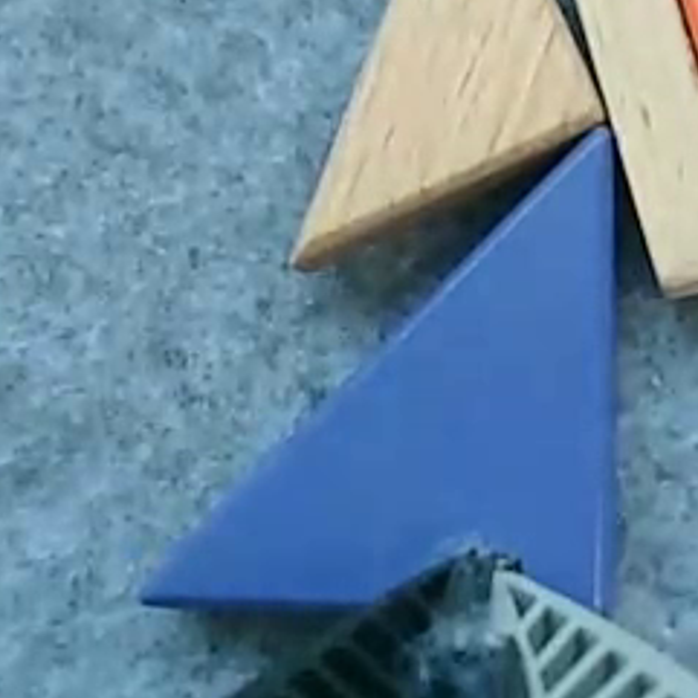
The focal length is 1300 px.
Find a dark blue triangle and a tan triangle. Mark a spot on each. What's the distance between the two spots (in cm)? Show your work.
Dark blue triangle: at (467, 441), depth: about 12.3 cm
Tan triangle: at (473, 85), depth: about 12.5 cm
Offset in the image plane: about 3.4 cm
Depth offset = 12.5 - 12.3 = 0.2 cm
Straight-line distance = sqrt(offset in the image plane^2 + depth offset^2) = sqrt(3.4^2 + 0.2^2) = 3.4 cm
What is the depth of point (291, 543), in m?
0.125
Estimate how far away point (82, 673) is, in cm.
13.7
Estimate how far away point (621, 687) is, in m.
0.101
